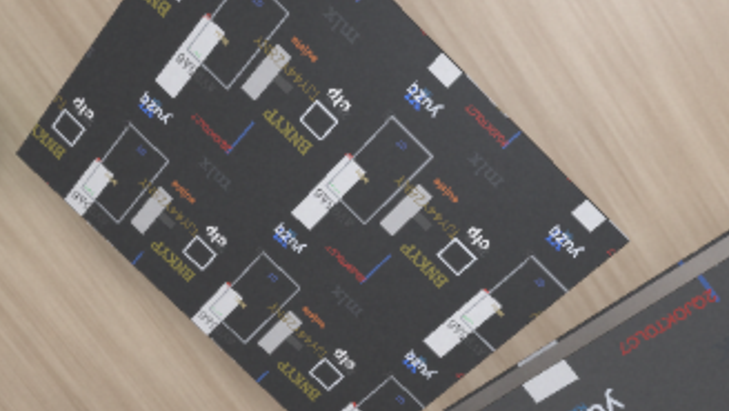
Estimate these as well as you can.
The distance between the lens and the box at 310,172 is 0.275 m.
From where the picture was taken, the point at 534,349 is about 0.327 m away.
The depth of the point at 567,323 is 0.323 m.
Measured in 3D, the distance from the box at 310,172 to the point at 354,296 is 0.059 m.
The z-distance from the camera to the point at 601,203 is 0.312 m.
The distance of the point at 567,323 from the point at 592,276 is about 0.026 m.
